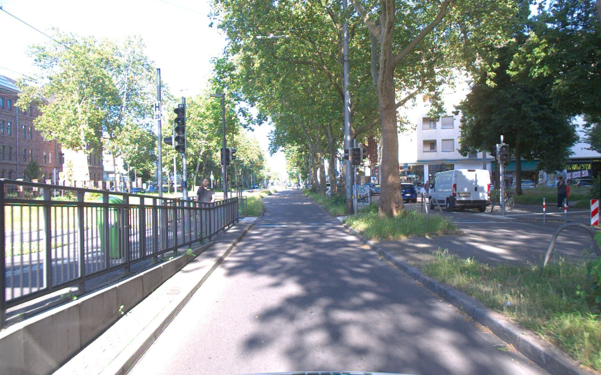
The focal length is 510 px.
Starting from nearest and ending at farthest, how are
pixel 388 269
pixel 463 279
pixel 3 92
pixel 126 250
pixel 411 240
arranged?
pixel 126 250, pixel 463 279, pixel 388 269, pixel 411 240, pixel 3 92

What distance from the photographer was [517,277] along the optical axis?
763 cm

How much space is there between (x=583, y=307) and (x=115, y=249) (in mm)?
4955

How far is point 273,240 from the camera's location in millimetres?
14864

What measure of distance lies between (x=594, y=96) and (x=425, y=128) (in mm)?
45999

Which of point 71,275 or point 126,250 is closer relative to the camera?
point 71,275

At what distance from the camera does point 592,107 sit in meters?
27.4

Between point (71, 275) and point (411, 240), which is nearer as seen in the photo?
point (71, 275)

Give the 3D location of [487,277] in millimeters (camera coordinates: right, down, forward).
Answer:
(2774, 1356, 7705)

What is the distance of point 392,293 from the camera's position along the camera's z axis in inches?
293

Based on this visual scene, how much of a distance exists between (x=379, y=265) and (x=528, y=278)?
3.44 metres

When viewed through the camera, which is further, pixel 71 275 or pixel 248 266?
pixel 248 266

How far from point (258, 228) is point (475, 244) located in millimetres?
9039

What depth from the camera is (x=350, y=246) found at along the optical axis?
13.6 m

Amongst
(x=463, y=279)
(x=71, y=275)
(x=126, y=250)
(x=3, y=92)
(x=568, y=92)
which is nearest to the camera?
(x=71, y=275)

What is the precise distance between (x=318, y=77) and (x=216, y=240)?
28635 millimetres

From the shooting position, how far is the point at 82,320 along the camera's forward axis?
4.38 meters

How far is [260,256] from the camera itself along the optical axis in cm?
1137

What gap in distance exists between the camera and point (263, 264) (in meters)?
10.4

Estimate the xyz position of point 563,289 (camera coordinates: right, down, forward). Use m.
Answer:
(2.88, 1.12, 5.64)

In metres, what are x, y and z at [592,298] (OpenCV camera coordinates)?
(2.79, 1.06, 4.90)

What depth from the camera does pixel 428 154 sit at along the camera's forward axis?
67.2 m

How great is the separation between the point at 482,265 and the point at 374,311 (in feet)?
9.32
